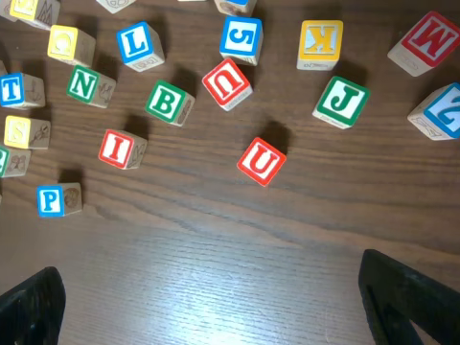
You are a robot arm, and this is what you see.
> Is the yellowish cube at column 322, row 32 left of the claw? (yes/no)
no
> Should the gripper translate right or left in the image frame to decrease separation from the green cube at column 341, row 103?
right
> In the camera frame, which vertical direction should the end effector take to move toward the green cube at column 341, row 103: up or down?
up
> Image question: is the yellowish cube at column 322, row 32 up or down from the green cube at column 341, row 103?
up
